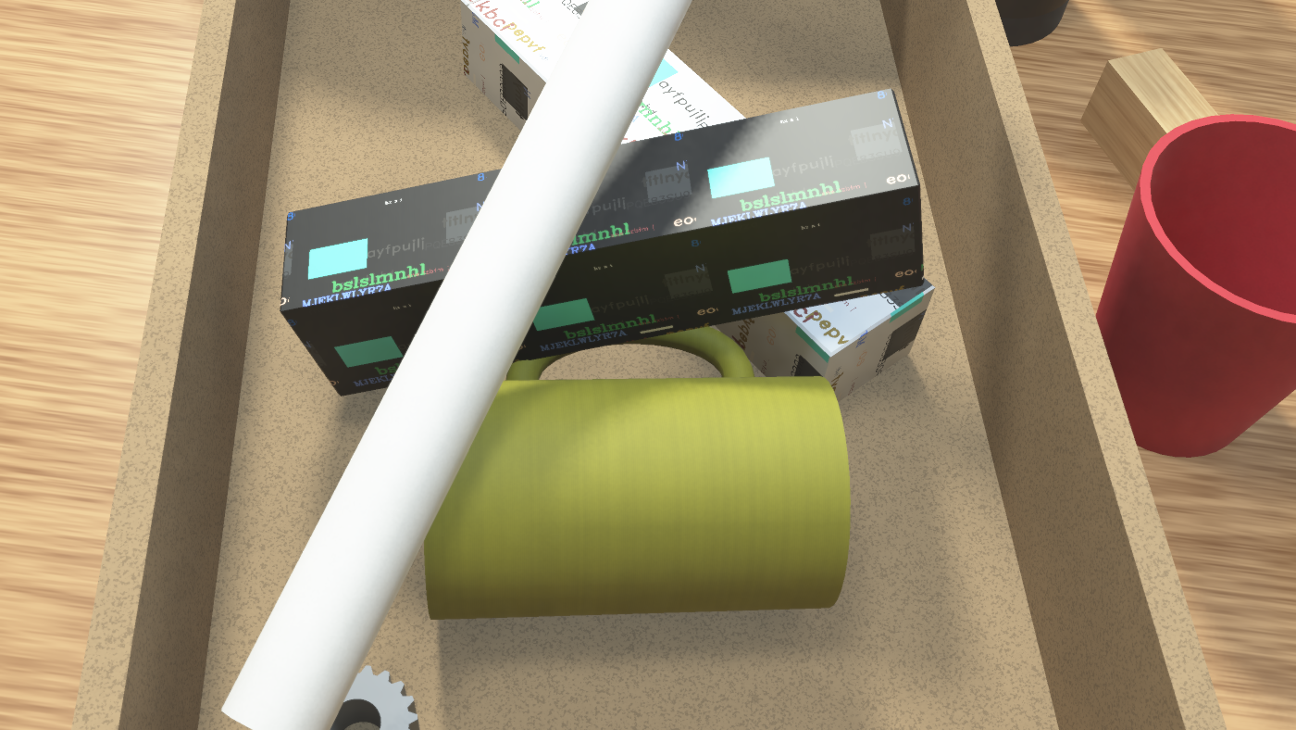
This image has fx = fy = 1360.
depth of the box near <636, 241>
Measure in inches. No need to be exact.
15
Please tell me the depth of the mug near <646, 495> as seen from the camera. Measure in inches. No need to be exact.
14
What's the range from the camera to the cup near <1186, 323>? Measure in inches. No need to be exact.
15
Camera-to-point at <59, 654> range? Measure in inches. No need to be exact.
15
